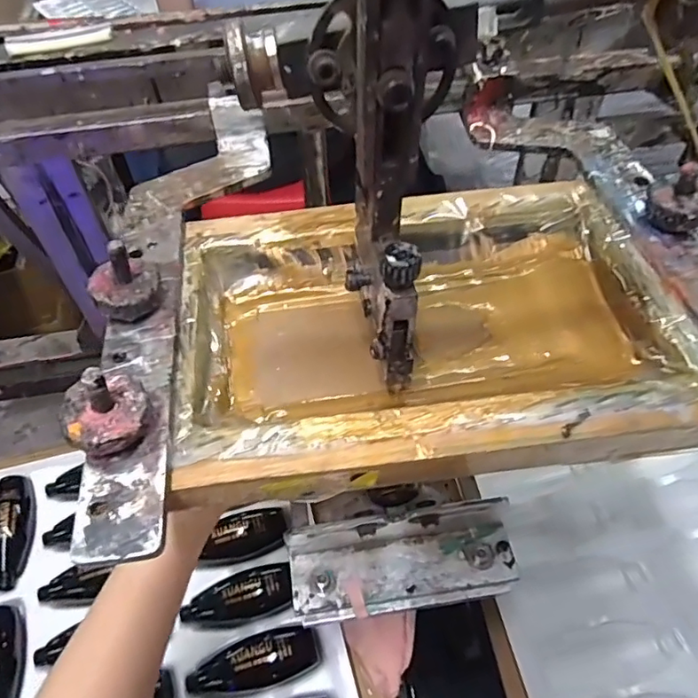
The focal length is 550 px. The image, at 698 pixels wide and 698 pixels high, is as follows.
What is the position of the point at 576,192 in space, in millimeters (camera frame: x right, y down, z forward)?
(124, -86, 308)

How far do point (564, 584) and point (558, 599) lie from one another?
0.02m

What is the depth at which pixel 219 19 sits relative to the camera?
1.218ft

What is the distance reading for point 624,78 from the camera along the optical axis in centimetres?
36.1

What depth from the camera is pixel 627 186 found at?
30.8 centimetres

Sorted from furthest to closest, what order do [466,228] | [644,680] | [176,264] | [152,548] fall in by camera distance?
[644,680]
[466,228]
[176,264]
[152,548]

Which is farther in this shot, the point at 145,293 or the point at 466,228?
the point at 466,228

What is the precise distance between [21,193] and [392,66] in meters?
0.34

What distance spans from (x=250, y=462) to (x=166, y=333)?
0.08 meters

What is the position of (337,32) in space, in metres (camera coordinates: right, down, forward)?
(-0.005, -0.105, 0.185)

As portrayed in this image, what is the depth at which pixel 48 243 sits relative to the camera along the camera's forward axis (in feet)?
1.41

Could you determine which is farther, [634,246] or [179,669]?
[179,669]

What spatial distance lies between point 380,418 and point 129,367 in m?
0.11

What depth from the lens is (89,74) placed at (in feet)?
1.13

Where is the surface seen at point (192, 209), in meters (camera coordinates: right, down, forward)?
(-0.090, -0.078, 0.308)

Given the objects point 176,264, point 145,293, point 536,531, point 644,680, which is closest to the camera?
point 145,293

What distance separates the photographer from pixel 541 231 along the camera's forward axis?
1.009 feet

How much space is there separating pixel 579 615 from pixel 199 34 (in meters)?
0.51

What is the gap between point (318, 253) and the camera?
0.30 m

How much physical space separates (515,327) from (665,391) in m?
0.08

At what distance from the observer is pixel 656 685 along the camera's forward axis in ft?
1.34

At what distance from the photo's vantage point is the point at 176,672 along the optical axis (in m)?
0.42

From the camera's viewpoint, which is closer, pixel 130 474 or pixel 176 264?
pixel 130 474
